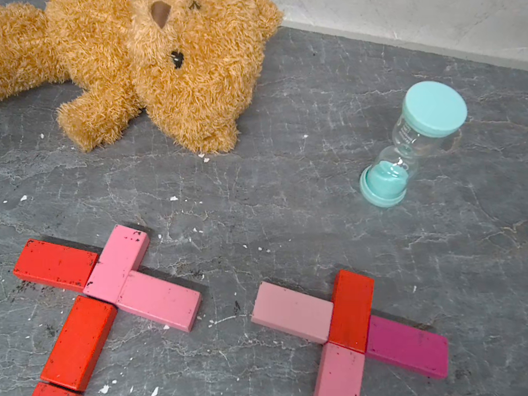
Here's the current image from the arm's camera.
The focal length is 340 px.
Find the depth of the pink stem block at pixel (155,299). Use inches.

Roughly 10.5 in from the viewpoint.

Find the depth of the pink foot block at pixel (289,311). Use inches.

Roughly 10.4 in from the viewpoint.

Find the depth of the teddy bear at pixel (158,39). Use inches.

Roughly 10.6 in from the viewpoint.

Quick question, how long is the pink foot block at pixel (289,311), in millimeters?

60 mm.

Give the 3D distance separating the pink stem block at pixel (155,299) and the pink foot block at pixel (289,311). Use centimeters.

Just about 10.5 cm.

